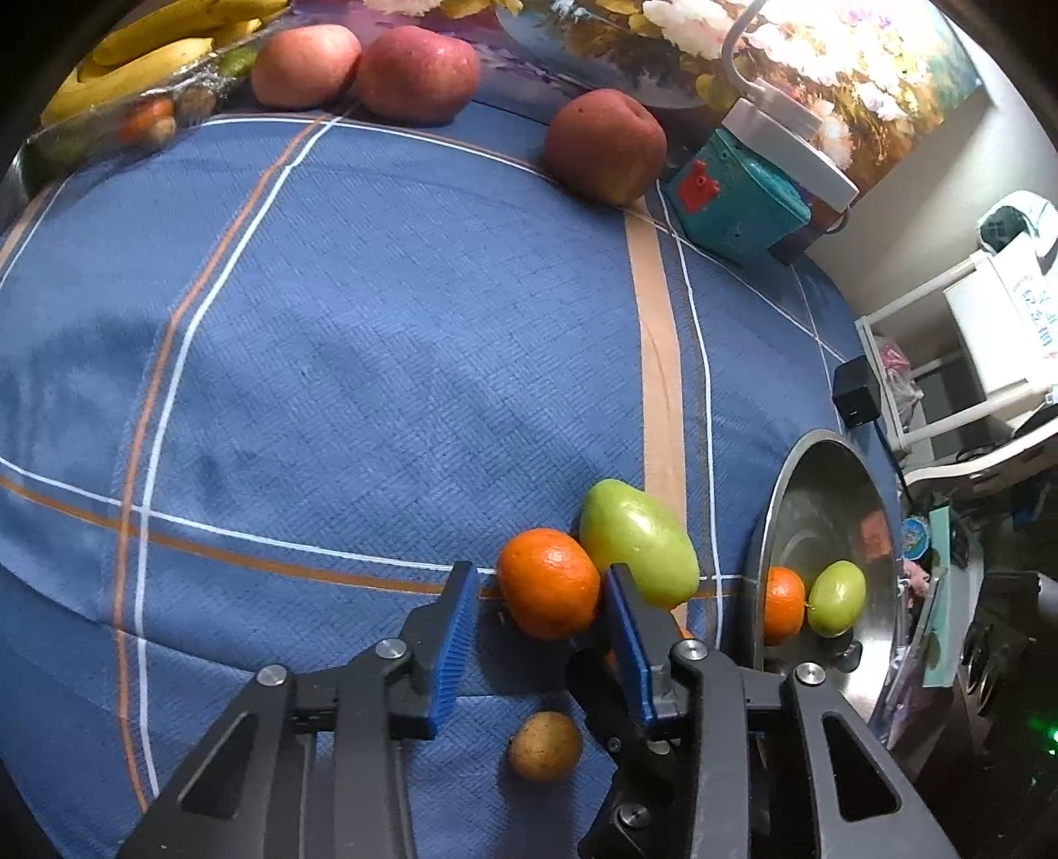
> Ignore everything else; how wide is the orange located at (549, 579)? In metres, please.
0.028 m.
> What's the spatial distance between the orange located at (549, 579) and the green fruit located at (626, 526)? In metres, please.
0.034 m.
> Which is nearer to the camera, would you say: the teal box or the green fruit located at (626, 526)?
The green fruit.
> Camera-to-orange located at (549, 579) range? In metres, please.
0.112 m.
